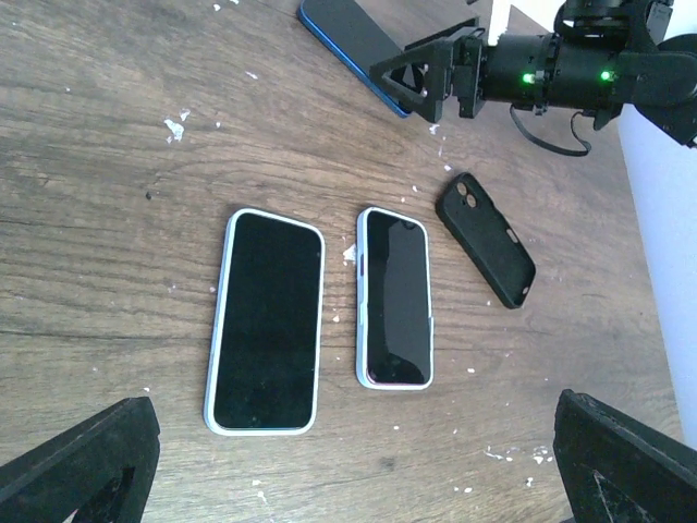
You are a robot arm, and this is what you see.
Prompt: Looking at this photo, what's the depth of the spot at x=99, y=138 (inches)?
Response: 10.6 inches

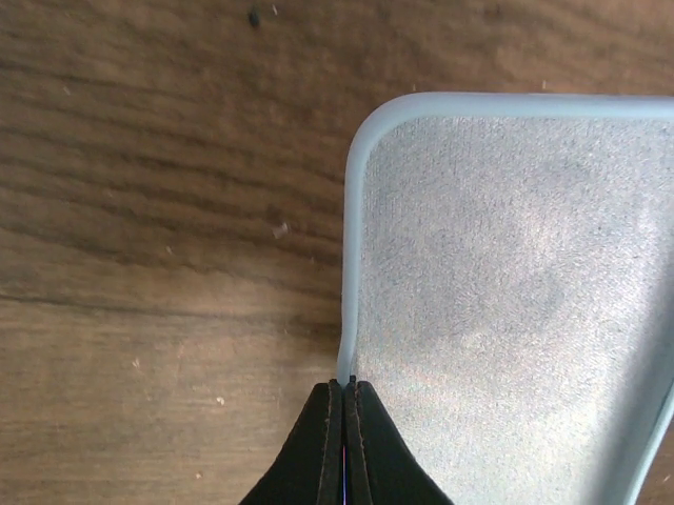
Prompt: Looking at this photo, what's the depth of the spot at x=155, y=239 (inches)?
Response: 4.9 inches

